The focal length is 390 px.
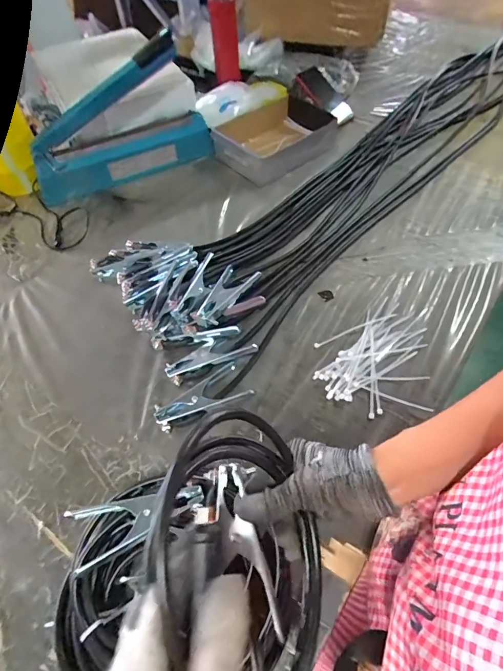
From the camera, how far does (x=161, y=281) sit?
63.5cm

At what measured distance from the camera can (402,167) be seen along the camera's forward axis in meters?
0.86

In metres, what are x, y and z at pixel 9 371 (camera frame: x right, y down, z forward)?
(-0.366, 0.054, 0.595)

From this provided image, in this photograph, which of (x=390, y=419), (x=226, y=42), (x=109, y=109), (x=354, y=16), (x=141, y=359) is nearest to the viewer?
(x=390, y=419)

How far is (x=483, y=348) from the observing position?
56.05 inches

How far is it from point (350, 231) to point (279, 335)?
276 millimetres

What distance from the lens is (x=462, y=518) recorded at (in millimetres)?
263

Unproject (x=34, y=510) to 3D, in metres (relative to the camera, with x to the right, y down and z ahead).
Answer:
(-0.268, 0.216, 0.485)

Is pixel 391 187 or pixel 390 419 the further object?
pixel 391 187

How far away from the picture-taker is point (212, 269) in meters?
0.69

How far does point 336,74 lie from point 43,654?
51.87 inches

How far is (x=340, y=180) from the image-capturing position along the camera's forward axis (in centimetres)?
84.6

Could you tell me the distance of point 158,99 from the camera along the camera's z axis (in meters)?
0.88

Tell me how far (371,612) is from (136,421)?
1.163ft

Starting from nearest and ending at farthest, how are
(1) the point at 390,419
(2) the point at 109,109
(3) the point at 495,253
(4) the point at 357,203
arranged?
1. (1) the point at 390,419
2. (3) the point at 495,253
3. (4) the point at 357,203
4. (2) the point at 109,109

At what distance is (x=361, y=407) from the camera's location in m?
0.55

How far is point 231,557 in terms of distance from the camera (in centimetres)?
31.2

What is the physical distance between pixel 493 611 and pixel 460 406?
158mm

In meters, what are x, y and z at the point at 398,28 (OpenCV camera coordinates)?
(0.522, -1.089, 1.393)

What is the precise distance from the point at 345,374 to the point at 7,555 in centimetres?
47.7

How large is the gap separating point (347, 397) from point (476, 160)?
2.169 ft

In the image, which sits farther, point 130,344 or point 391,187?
point 391,187

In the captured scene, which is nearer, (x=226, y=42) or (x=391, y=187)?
(x=391, y=187)
